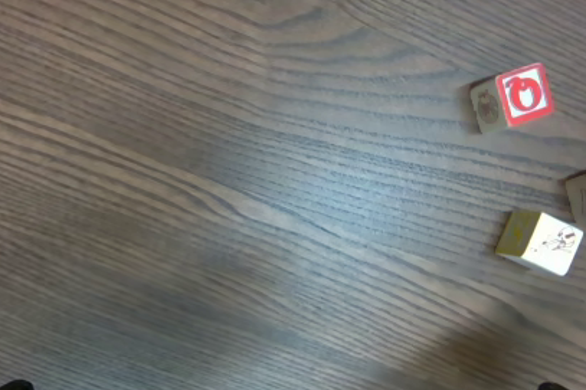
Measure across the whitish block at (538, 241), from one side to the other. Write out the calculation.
True size ≈ 3.3 cm
Edge pixels: (528, 267), (549, 215)
Apparent size = √((549 - 528)² + (267 - 215)²) = 56 px
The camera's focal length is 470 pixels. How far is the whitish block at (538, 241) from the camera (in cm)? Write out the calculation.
Distance = focal length × true size / apparent size = 470 × 3.3 / 56 = 27.7 cm
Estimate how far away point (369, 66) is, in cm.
28.5
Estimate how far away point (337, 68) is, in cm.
28.3
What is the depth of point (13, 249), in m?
0.274
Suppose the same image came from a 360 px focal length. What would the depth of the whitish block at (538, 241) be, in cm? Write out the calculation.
Distance = focal length × true size / apparent size = 360 × 3.3 / 56 = 21.2 cm
